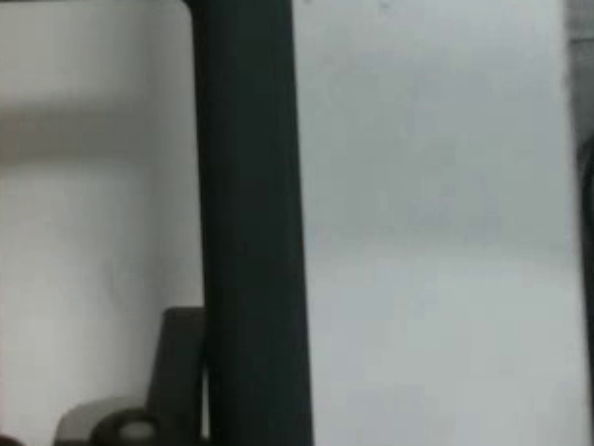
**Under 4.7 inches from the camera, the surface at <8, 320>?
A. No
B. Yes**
A. No

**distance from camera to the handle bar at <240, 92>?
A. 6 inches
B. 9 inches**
A. 6 inches

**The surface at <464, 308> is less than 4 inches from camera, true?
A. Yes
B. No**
B. No

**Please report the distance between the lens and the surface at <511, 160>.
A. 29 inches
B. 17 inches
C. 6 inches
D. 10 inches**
D. 10 inches

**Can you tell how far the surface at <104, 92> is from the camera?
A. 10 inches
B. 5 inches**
A. 10 inches

